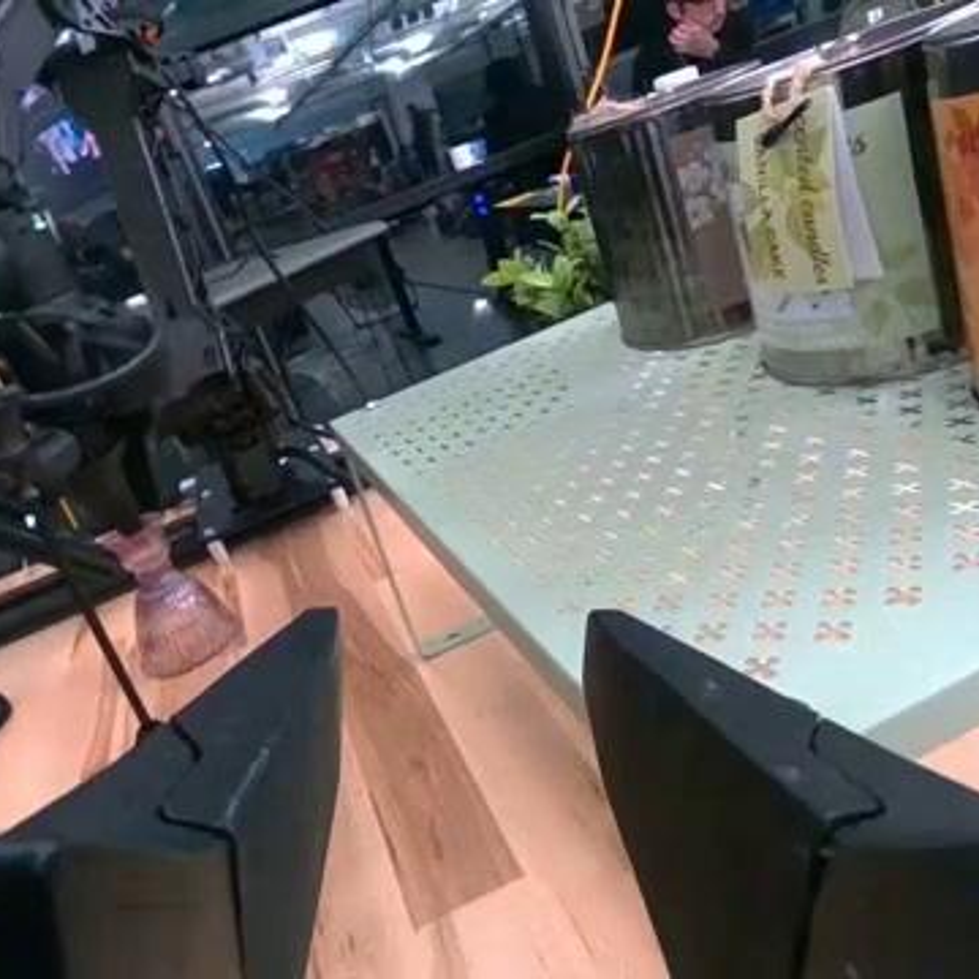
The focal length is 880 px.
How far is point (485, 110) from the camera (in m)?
3.581
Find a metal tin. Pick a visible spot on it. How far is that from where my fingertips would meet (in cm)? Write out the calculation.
Where the fingertips would meet: at (483, 644), depth ≈ 10.9 cm
Metal tin: at (654, 189), depth ≈ 32.3 cm
Forward = object depth - fingertip depth = 32.3 - 10.9 = 21.4 cm
Right of the fingertips ≈ 8.4 cm
Down from the fingertips ≈ -13.1 cm
Total distance = √(forward² + right² + down²) = √(21.4² + 8.4² + (-13.1)²) = 26.5 cm
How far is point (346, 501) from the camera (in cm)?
71.2
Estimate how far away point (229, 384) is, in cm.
67.6
